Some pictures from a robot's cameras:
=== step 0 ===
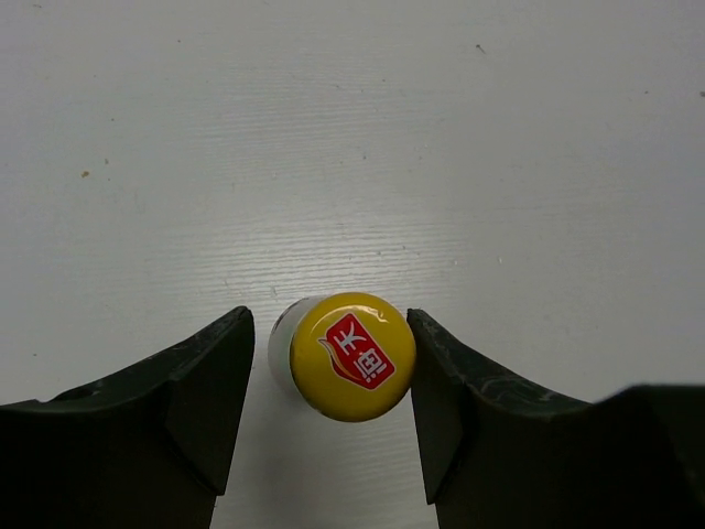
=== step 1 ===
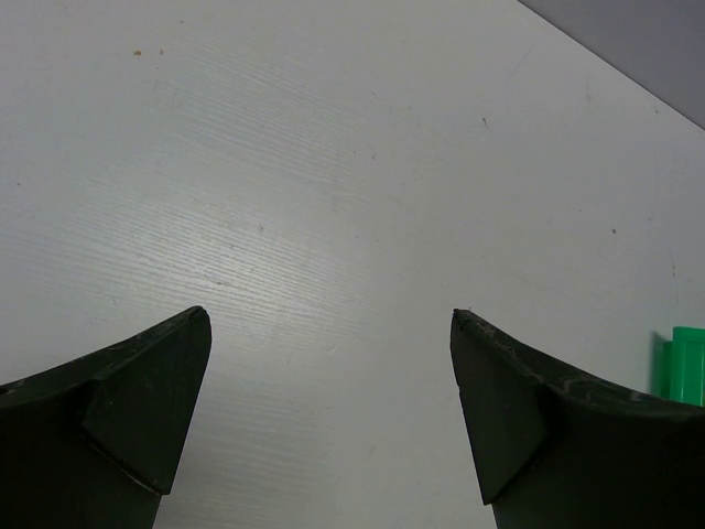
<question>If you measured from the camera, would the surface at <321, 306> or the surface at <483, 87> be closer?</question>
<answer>surface at <321, 306></answer>
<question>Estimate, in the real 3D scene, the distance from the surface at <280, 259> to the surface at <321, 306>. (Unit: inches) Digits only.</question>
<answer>1.9</answer>
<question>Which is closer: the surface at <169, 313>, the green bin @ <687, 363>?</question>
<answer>surface at <169, 313></answer>
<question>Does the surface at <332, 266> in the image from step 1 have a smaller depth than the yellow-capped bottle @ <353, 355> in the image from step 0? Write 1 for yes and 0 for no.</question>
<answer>0</answer>
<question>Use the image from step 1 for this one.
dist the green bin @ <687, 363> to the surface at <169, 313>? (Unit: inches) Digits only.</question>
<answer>20.2</answer>
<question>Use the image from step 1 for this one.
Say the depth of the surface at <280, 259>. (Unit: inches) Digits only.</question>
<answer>12.9</answer>
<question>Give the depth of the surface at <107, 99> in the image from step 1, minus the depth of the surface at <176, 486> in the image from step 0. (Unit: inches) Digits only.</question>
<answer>8.4</answer>
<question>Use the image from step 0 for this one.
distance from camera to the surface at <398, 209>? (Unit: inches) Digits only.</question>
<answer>12.5</answer>
